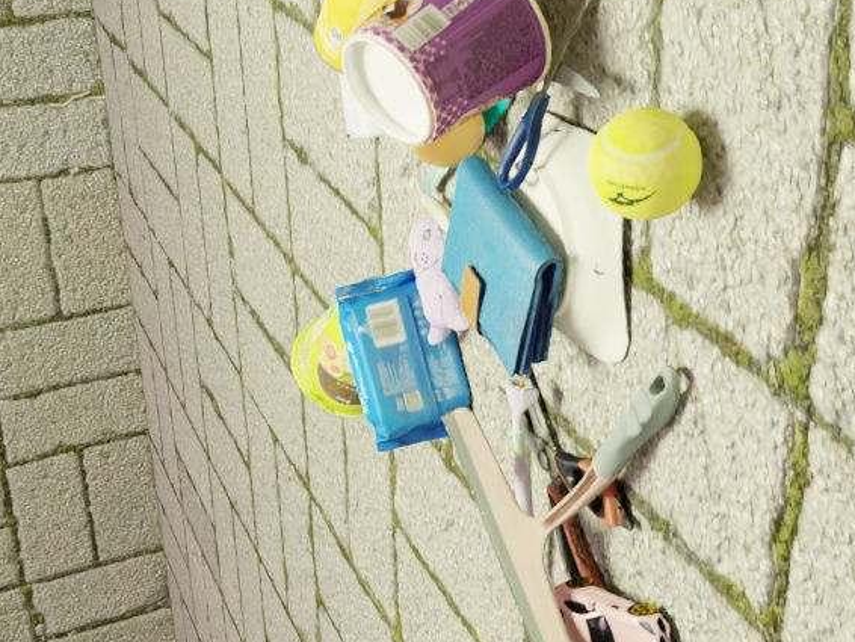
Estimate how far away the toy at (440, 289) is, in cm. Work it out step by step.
Edges: (424, 215), (449, 334)
True size across the view ~ 10.4 cm
Size in the image = sqrt((449 - 424)**2 + (334 - 215)**2) = 122 px
Focal length ~ 1390 px
Depth = focal length * true size / size in the image = 1390 * 10.4 / 122 = 118.5 cm
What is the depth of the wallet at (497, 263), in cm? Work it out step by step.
Edges: (474, 155), (525, 375)
True size across the view ~ 15.9 cm
Size in the image = sqrt((525 - 474)**2 + (375 - 155)**2) = 226 px
Depth = focal length * true size / size in the image = 1390 * 15.9 / 226 = 97.8 cm
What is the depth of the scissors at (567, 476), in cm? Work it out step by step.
Edges: (510, 378), (621, 598)
True size across the view ~ 18.8 cm
Size in the image = sqrt((621 - 510)**2 + (598 - 378)**2) = 246 px
Depth = focal length * true size / size in the image = 1390 * 18.8 / 246 = 106.2 cm
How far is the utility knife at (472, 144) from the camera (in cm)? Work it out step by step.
Edges: (510, 99), (422, 192)
True size across the view ~ 10.3 cm
Size in the image = sqrt((510 - 422)**2 + (192 - 99)**2) = 128 px
Depth = focal length * true size / size in the image = 1390 * 10.3 / 128 = 111.9 cm
